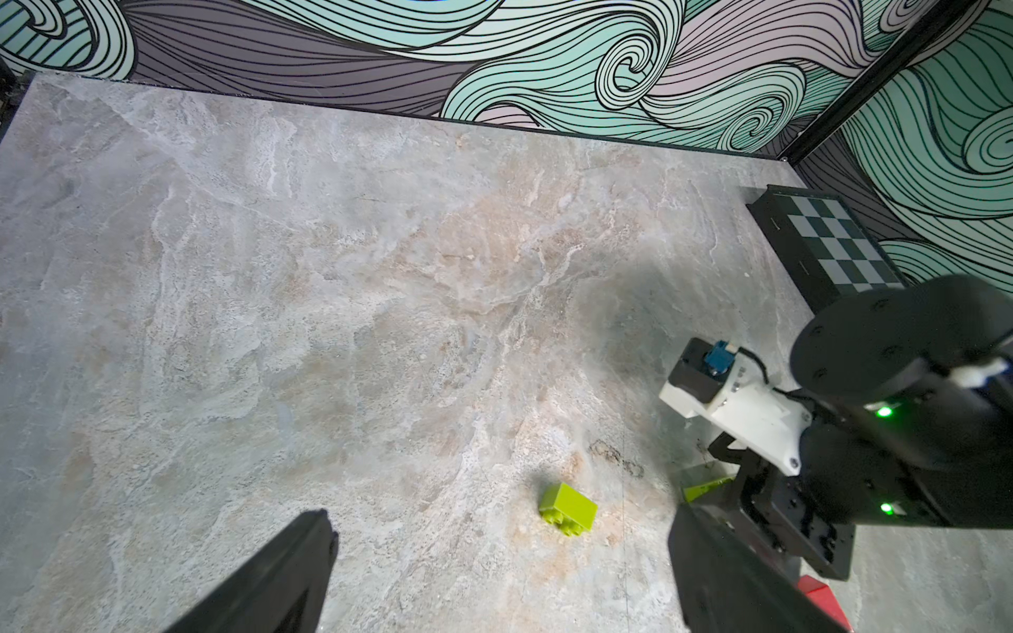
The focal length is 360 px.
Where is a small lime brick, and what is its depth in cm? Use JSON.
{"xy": [567, 510], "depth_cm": 26.3}
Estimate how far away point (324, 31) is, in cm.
39.8
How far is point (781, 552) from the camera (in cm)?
23.9
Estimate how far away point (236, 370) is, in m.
0.272
